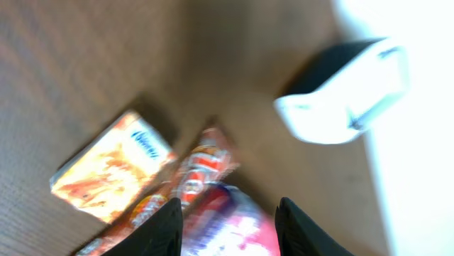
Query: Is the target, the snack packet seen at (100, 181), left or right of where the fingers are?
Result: left
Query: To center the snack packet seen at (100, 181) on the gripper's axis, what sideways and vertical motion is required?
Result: left 9.2 cm and down 3.5 cm
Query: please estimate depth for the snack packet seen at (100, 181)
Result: 16.5 cm
